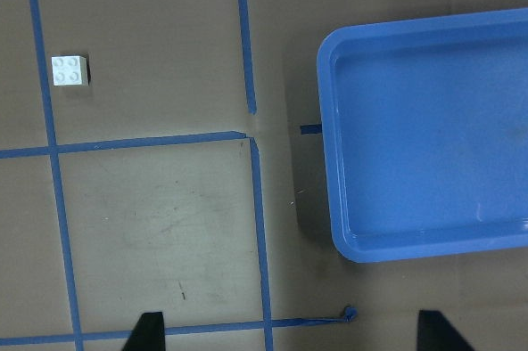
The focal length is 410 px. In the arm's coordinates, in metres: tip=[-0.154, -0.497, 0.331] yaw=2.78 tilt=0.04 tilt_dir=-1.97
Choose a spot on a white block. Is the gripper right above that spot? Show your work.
White block: pixel (69, 71)
Spot straight below the gripper: (273, 192)
Error right in the picture ≈ -0.232 m
Error up in the picture ≈ 0.147 m
Picture right, in the arm's axes = (cos(yaw), sin(yaw)) = (cos(2.78), sin(2.78)) = (-0.935, 0.354)
Picture up, in the arm's axes = (-sin(yaw), cos(yaw)) = (-0.354, -0.935)
Move = error right × picture right + error up × picture up = -0.232 × (-0.935, 0.354) + 0.147 × (-0.354, -0.935) = (0.165, -0.220) m
New position = tip + move = (-0.154, -0.497) + (0.165, -0.220) = (0.011, -0.717) m
Distance to move = √(0.165² + (-0.220)²) = 0.275 m
Lined up (within 0.02 m)? 0.275 ≥ 0.02, so no
